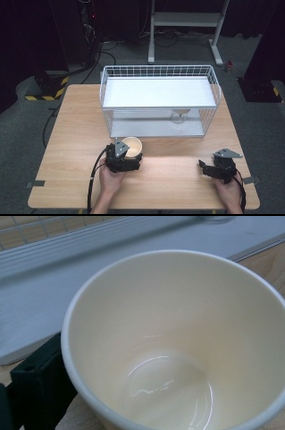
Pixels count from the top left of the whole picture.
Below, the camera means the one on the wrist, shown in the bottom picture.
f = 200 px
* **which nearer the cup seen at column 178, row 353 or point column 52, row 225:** The cup seen at column 178, row 353
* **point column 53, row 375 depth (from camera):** 7.1 centimetres
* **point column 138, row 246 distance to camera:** 23.7 centimetres
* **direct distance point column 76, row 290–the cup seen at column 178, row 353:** 11.5 centimetres
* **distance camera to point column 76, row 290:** 19.4 centimetres
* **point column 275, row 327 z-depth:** 7.7 centimetres
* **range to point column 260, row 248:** 24.3 centimetres
